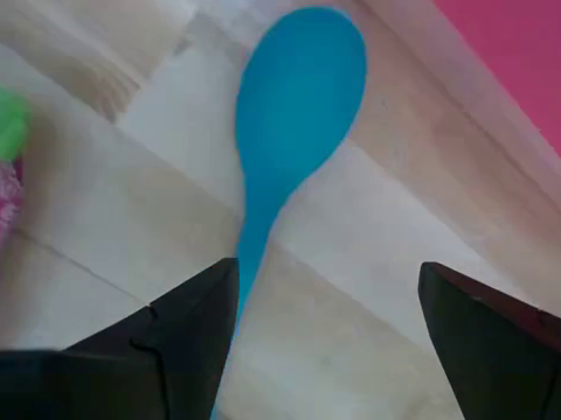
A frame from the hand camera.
TCP to the teal spoon along tool axis: 3 cm
in-plane offset from the gripper axis to the teal spoon: Left: 1 cm, up: 5 cm
